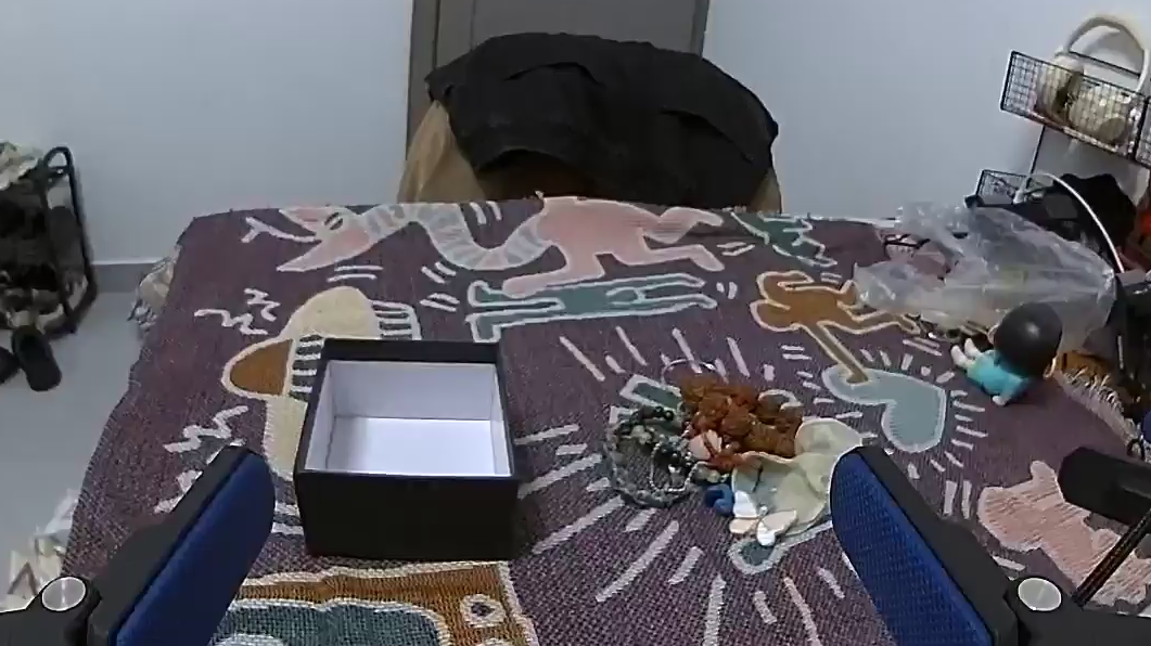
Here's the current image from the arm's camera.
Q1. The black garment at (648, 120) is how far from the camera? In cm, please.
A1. 88.0 cm from the camera.

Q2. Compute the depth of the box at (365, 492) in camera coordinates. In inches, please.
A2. It's 10.9 in away.

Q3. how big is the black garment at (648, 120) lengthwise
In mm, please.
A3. Roughly 479 mm.

